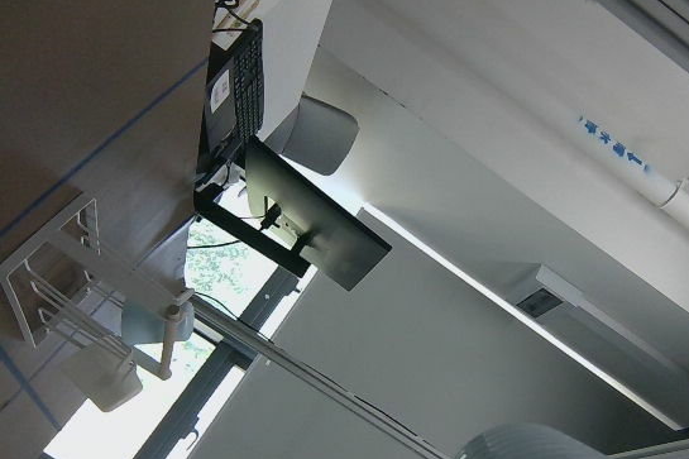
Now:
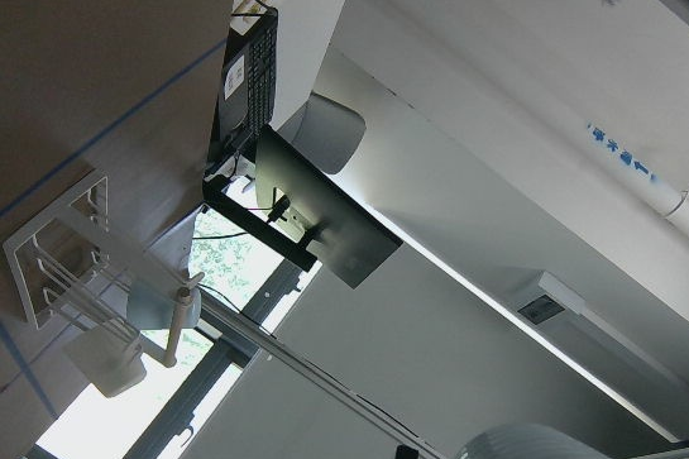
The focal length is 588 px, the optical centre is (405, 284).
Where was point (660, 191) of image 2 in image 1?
[654, 181]
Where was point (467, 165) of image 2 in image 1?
[460, 162]
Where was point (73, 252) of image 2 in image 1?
[66, 272]
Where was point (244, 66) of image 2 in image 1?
[229, 79]
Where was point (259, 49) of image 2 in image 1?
[245, 61]
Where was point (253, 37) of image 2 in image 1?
[237, 50]
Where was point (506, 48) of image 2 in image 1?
[496, 44]
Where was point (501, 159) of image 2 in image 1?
[494, 155]
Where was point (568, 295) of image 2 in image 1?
[565, 287]
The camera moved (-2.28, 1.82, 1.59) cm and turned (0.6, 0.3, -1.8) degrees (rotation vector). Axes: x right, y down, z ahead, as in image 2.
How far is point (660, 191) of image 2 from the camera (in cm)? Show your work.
Match in image 1: (654, 181)
Lens distortion: small
Without the rotation = (654, 181) rotated by (-0.6, -0.3, 1.8) degrees = (653, 195)
Disparity in x = 653 − 660 = -7 px, too small to triangulate
Depth ≈ 248.8 cm
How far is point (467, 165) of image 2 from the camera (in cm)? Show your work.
Match in image 1: (460, 162)
Lens distortion: small
Without the rotation = (460, 162) rotated by (-0.6, -0.3, 1.8) degrees = (460, 170)
Disparity in x = 460 − 467 = -7 px, too small to triangulate
Depth ≈ 243.2 cm
